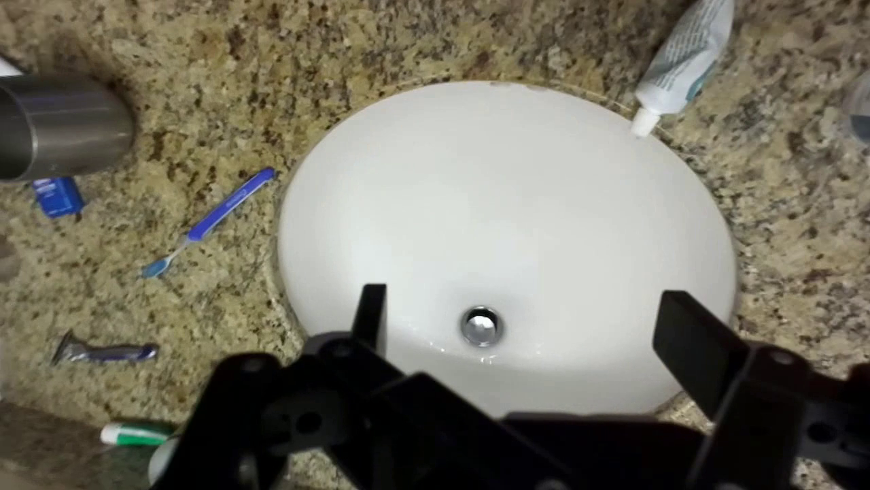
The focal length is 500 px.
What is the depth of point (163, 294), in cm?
52.7
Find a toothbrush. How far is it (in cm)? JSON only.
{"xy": [227, 207], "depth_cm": 46.6}
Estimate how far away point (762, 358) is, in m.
0.119
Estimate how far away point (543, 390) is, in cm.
49.1
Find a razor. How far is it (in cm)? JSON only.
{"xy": [105, 352], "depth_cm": 56.3}
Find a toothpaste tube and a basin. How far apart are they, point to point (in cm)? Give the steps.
Toothpaste tube: at (686, 60), depth ≈ 32.4 cm
Basin: at (503, 190), depth ≈ 44.1 cm
Gap across the image ≈ 12.5 cm
Depth gap = 44.1 - 32.4 = 11.7 cm
Straight-line distance = √(gap across the image² + depth gap²) = √(12.5² + 11.7²) = 17.1 cm
